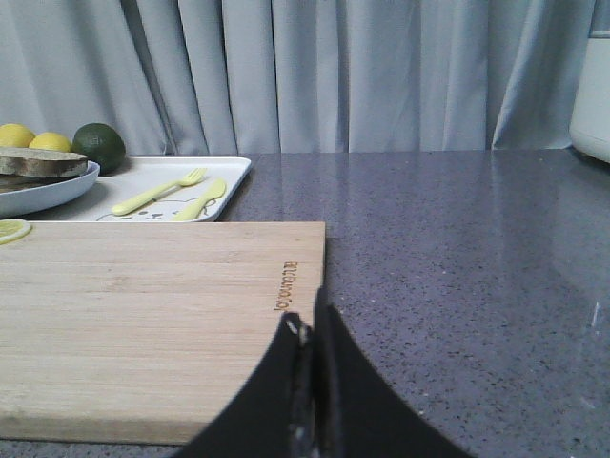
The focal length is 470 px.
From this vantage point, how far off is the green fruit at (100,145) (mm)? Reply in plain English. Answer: 639 mm.
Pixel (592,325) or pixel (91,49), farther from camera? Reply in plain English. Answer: Pixel (91,49), I'd say.
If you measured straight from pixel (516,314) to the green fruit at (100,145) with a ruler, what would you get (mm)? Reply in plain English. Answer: They're about 551 mm apart.
